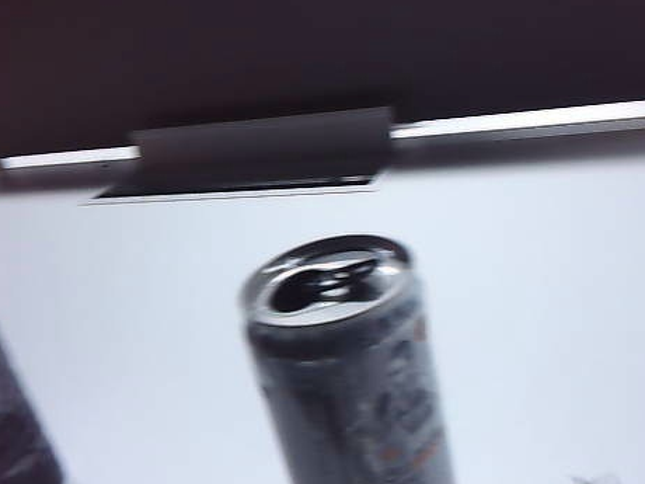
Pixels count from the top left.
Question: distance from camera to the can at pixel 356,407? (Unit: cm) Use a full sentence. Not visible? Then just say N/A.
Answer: The estimated depth of the can at pixel 356,407 from the camera is 18.1 centimeters.

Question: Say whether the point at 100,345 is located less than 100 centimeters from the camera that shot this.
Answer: Yes

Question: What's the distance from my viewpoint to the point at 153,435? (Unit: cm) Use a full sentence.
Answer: The picture puts the point at 153,435 at a depth of 38.1 centimeters.

